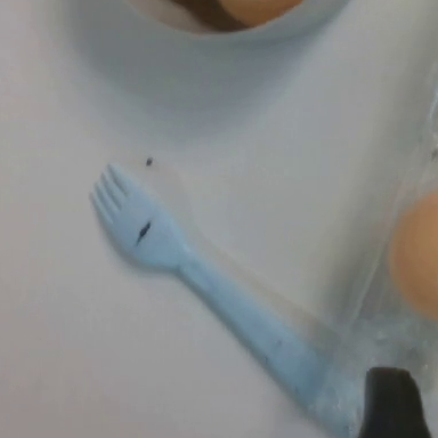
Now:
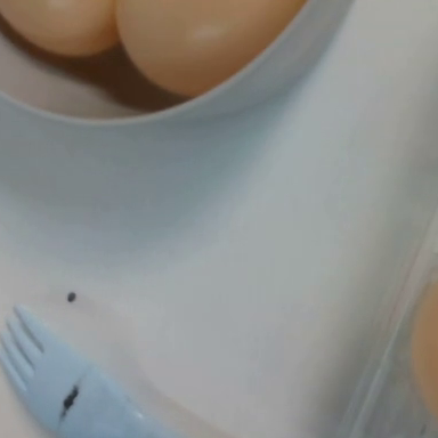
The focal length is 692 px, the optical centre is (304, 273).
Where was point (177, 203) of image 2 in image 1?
[230, 107]
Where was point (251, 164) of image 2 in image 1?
[285, 85]
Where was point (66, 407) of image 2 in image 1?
[141, 236]
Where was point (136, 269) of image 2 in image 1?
[196, 151]
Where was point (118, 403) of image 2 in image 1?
[175, 241]
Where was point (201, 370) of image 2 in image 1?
[233, 226]
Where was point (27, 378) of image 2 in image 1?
[113, 218]
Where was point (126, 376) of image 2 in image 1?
[181, 225]
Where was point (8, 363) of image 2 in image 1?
[98, 208]
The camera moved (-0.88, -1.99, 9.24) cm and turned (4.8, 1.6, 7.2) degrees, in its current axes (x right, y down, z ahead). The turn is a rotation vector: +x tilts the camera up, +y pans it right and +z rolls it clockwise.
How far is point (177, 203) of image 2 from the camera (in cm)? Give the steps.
Same point in image 1: (230, 107)
Lens distortion: small
Corrected for the turn = (230, 107) rotated by (-4.8, -1.6, -7.2) degrees = (195, 178)
Disparity in y = 178 - 203 = -25 px
Pixels from centre = 178 - 273 = -95 px
Depth = (focal length * move down - pixels from centre * move ahead) / disparity = (692 * (-1.99) - (-95) * 9.24) / (-25) = (-1377.08 - (-877.8)) / (-25) = -499.28 / (-25) = 20.0 cm
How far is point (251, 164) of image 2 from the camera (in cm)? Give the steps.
Same point in image 1: (285, 85)
Lens distortion: small
Corrected for the turn = (285, 85) rotated by (-4.8, -1.6, -7.2) degrees = (247, 151)
Disparity in y = 151 - 164 = -13 px
Pixels from centre = 151 - 273 = -122 px
Depth = (focal length * move down - pixels from centre * move ahead) / disparity = (692 * (-1.99) - (-122) * 9.24) / (-13) = (-1377.08 - (-1127.28)) / (-13) = -249.8 / (-13) = 19.2 cm
